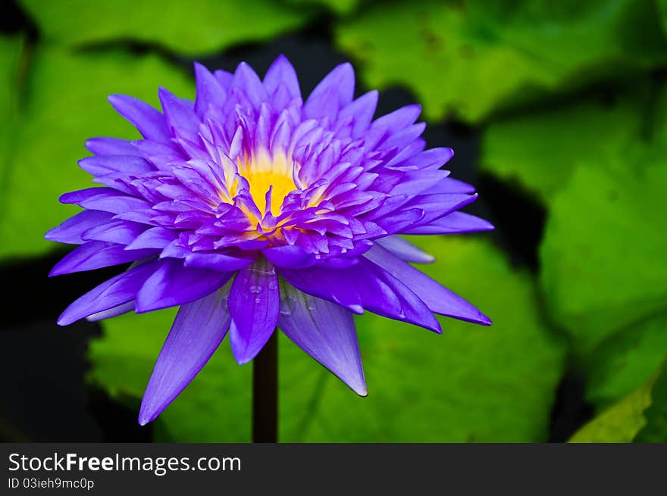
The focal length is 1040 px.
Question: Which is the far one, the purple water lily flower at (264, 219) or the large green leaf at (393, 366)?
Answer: large green leaf

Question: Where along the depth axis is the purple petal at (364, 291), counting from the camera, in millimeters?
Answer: 322

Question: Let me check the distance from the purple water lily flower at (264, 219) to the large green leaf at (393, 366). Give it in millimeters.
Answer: 157

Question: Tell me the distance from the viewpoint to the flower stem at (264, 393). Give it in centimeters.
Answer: 36.7

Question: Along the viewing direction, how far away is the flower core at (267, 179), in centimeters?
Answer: 36.0

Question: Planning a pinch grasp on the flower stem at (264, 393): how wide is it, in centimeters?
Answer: 0.9

